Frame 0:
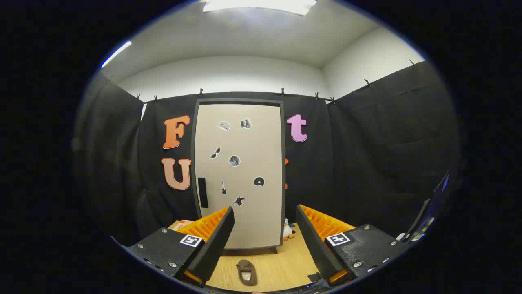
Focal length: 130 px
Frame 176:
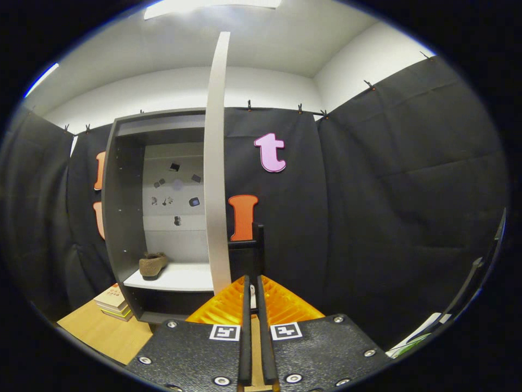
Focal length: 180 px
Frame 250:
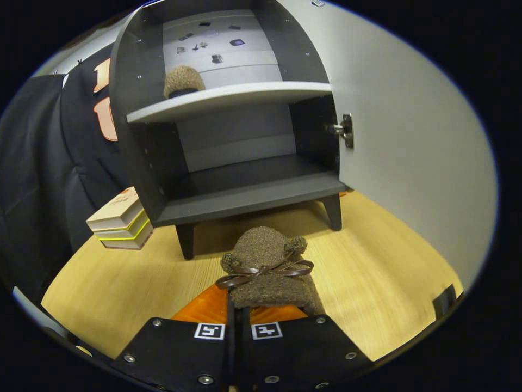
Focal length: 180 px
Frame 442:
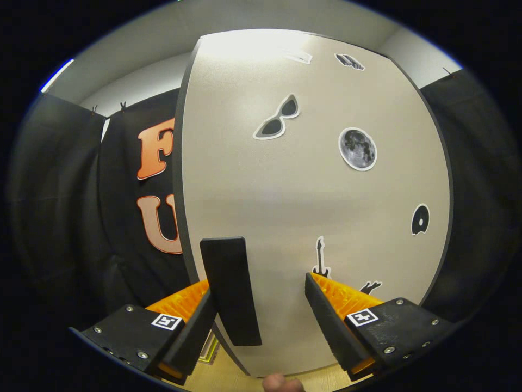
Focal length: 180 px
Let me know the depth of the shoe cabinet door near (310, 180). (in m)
Around 0.138 m.

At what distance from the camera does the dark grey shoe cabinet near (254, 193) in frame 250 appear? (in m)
Around 0.274 m.

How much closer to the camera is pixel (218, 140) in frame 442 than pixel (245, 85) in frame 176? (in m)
1.067 m.

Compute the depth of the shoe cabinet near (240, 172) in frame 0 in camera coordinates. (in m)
Around 0.474 m.

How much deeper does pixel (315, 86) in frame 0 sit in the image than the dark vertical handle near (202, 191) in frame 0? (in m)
Around 1.009 m.

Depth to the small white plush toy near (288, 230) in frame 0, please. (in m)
Around 0.661 m.

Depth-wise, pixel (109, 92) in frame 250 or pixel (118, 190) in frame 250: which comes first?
Pixel (109, 92) in frame 250.

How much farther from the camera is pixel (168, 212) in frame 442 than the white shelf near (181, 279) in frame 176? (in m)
0.183 m.

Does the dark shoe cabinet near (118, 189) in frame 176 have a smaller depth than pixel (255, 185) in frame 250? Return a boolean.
False

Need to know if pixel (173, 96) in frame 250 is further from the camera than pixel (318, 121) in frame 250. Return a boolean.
False

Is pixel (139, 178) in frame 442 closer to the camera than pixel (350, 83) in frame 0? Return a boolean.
True

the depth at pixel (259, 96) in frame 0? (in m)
Around 1.062 m.

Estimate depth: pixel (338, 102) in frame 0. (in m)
Around 1.027 m.

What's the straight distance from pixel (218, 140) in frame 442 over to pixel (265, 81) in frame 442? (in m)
Around 0.083 m.

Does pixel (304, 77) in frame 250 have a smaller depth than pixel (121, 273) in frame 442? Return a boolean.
True

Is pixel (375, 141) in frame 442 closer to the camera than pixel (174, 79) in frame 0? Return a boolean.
True

